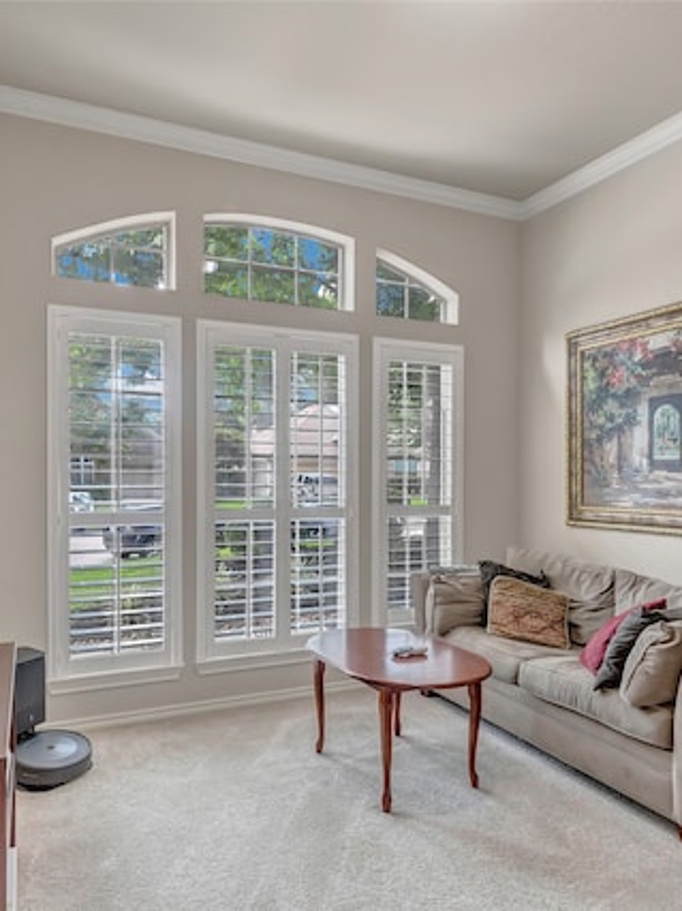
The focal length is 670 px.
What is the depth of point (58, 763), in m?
2.88
